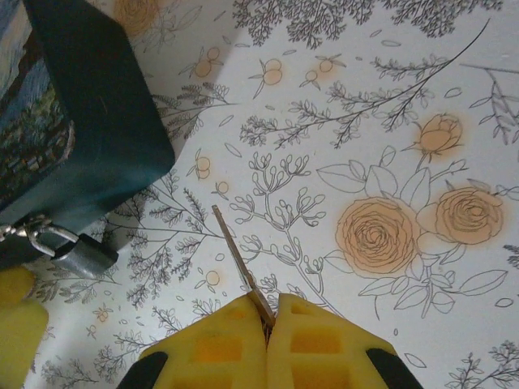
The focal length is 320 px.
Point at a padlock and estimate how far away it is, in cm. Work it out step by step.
Location: (82, 255)
Opposite edges: (28, 230), (108, 267)
Apparent span = √((108 − 28)² + (267 − 230)²) = 88 px
Actual span ≈ 5.4 cm
Depth = focal length × actual span ÷ apparent span = 320 × 5.4 ÷ 88 = 19.6 cm
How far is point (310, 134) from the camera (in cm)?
17.2
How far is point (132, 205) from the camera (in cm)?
21.6
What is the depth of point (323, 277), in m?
0.167
